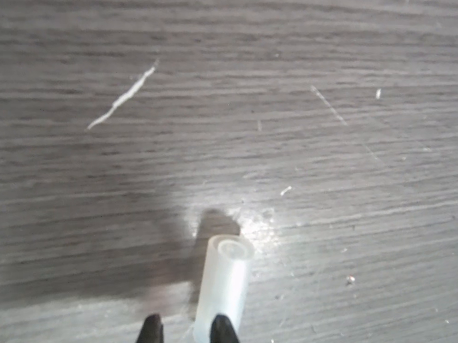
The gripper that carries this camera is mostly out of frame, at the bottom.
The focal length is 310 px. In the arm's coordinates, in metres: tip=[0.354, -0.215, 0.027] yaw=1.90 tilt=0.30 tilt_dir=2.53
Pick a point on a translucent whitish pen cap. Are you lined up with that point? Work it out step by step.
Translucent whitish pen cap: pixel (225, 279)
Going straight down, the gripper lands at: (171, 301)
Gap right in the picture ≈ 0.015 m
Gap up in the picture ≈ 0.014 m
Picture right, in the arm's axes = (cos(yaw), sin(yaw)) = (cos(1.90), sin(1.90)) = (-0.323, 0.946)
Picture up, in the arm's axes = (-sin(yaw), cos(yaw)) = (-0.946, -0.323)
Move = gap right × picture right + gap up × picture up = 0.015 × (-0.323, 0.946) + 0.014 × (-0.946, -0.323) = (-0.018, 0.010) m
Goal = tip + move = (0.354, -0.215) + (-0.018, 0.010) = (0.336, -0.205) m
Length of the move = √((-0.018)² + 0.010²) = 0.021 m
Lined up (within 0.02 m)? 0.021 ≥ 0.02, so no
